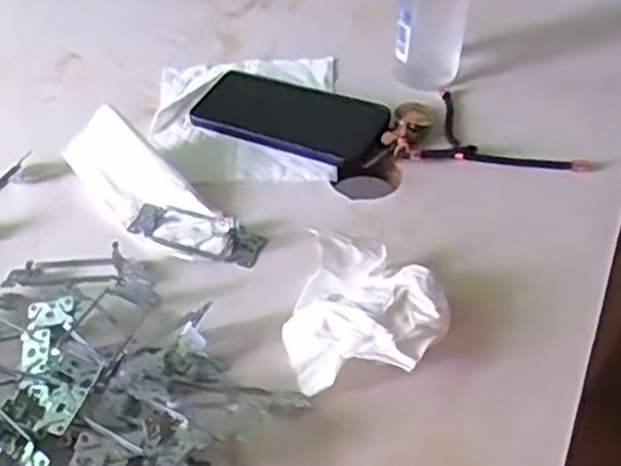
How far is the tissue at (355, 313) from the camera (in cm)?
48.7
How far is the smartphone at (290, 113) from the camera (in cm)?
65.3
